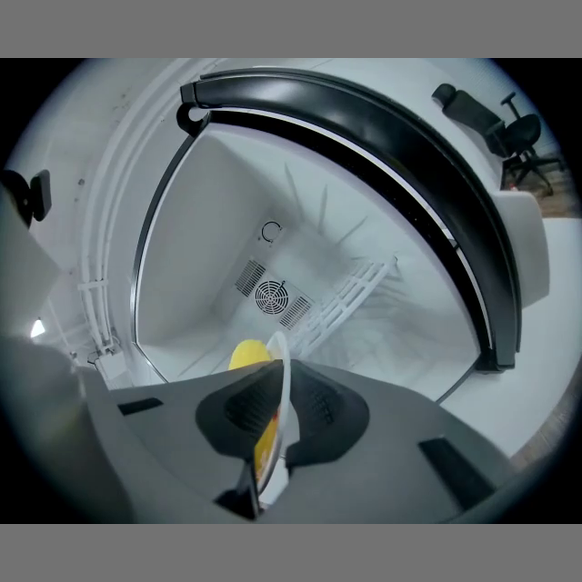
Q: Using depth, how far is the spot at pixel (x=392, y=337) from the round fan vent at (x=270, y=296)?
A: 287 mm
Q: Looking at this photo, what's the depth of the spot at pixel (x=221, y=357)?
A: 301 mm
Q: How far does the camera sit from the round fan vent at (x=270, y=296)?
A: 324 mm
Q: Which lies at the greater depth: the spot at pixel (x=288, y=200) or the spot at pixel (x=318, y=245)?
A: the spot at pixel (x=318, y=245)
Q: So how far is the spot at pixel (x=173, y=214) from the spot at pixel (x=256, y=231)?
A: 189 mm
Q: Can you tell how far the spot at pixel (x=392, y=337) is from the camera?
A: 237 mm
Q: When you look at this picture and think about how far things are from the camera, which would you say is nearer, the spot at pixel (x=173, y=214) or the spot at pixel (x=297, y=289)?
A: the spot at pixel (x=173, y=214)
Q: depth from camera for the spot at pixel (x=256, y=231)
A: 301 mm
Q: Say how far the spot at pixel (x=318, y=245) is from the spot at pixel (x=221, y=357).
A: 348 mm
